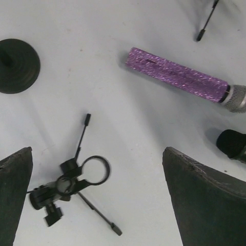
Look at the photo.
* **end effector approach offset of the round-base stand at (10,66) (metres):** 0.267
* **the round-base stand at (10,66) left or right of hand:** left
